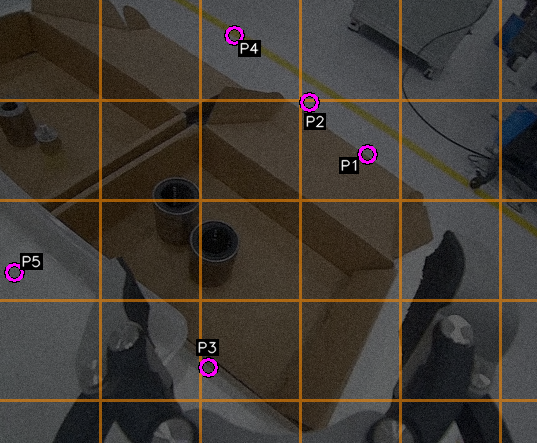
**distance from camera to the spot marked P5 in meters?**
~0.33 meters

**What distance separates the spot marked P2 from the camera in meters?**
~1.76 meters

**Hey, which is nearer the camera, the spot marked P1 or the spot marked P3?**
the spot marked P3

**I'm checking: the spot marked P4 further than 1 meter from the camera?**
yes

